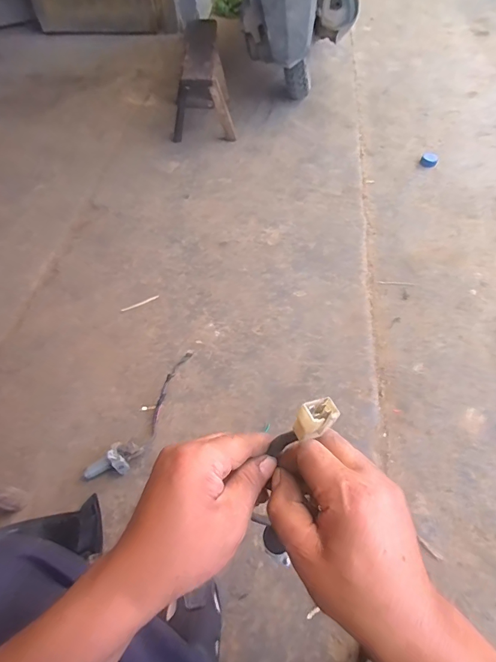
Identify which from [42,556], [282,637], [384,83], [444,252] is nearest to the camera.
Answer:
[42,556]

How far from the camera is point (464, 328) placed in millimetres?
1024

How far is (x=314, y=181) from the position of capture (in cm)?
138.7

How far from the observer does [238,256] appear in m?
1.152

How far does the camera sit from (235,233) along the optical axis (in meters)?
1.209

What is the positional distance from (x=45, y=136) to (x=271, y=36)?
1.043m

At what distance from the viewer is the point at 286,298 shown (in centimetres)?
105.9

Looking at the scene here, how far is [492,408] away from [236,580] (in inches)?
27.29

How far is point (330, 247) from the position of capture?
1186 mm

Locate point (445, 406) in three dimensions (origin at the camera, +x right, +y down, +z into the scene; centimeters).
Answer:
(47.4, 18.1, 89.9)

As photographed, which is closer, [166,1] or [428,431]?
[428,431]

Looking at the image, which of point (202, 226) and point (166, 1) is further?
point (166, 1)

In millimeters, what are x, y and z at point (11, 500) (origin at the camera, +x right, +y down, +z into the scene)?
(-447, 320, 706)

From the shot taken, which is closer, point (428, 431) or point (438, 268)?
point (428, 431)

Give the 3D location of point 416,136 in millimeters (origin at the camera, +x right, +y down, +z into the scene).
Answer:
(715, -828, 1593)

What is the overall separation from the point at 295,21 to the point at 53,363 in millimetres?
1406

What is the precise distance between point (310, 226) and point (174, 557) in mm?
1145

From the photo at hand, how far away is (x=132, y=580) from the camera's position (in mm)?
230

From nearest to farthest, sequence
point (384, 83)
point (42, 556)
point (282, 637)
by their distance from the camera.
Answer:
1. point (42, 556)
2. point (282, 637)
3. point (384, 83)

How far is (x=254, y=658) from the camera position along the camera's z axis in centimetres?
62.1

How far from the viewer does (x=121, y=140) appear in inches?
61.43

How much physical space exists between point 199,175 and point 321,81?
885 millimetres

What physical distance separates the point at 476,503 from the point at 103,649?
805mm
